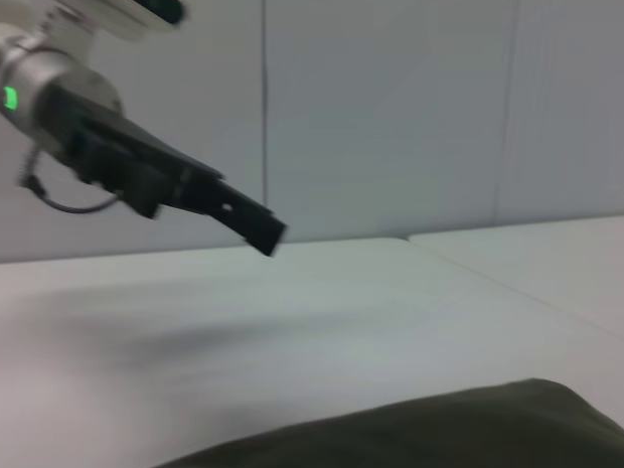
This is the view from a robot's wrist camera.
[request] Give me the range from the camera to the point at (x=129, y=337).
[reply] Roughly 53.4 centimetres from the viewpoint.
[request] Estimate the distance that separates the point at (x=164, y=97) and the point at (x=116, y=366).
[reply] Roughly 39.0 centimetres in a straight line.
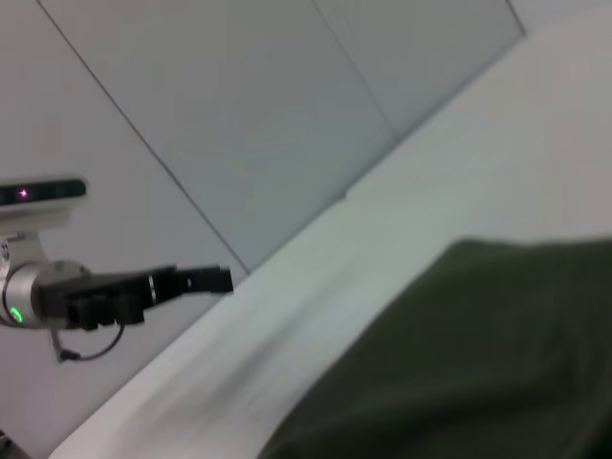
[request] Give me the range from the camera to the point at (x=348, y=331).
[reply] Roughly 55.9 centimetres from the viewpoint.
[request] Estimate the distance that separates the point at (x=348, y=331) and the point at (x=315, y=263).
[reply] Roughly 23.9 centimetres in a straight line.
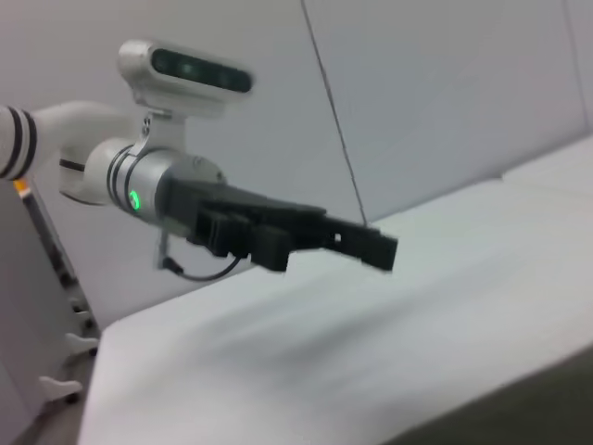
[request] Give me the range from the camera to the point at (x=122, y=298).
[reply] Roughly 78.7 centimetres from the viewpoint.
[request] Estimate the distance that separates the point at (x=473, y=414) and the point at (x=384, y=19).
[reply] Roughly 59.1 centimetres in a straight line.
